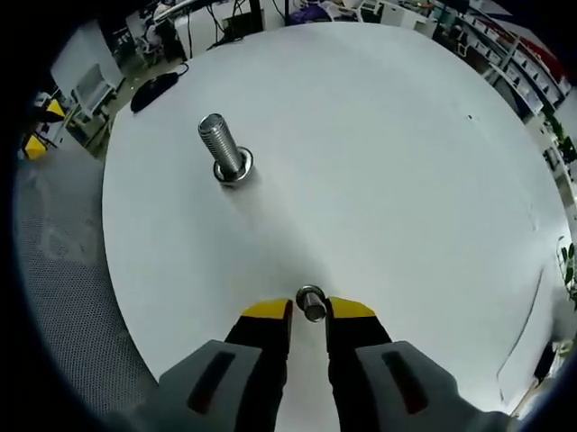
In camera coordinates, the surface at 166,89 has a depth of 0.23m.
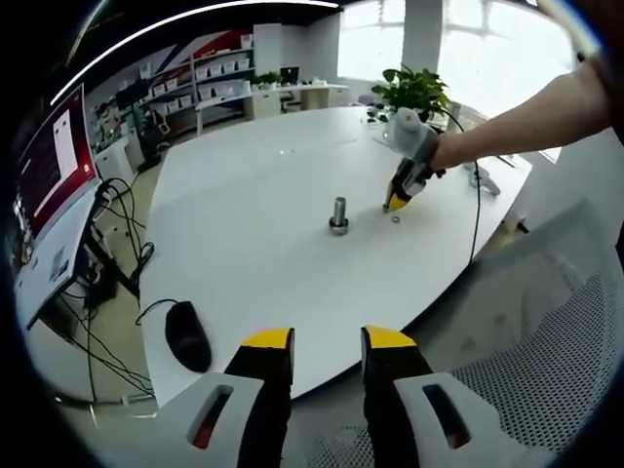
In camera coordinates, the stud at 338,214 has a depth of 0.35m.
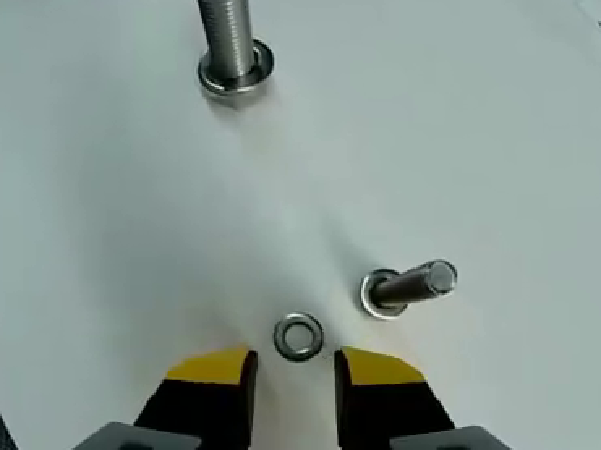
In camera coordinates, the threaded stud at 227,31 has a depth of 0.12m.
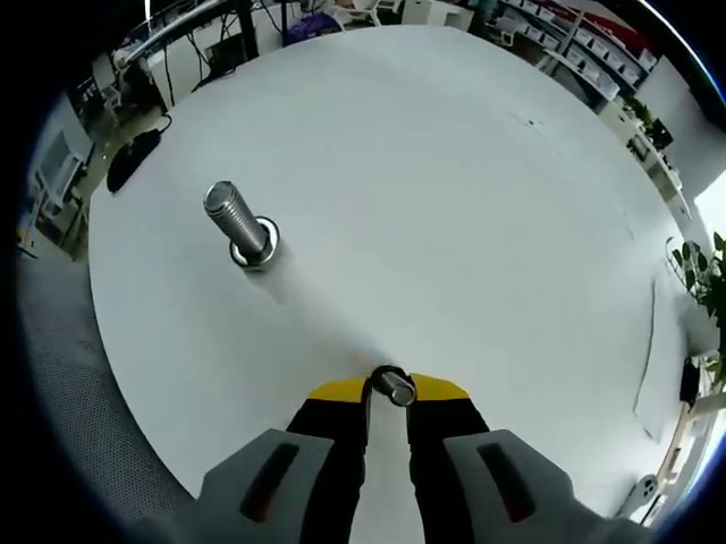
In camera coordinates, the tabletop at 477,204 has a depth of 0.18m.
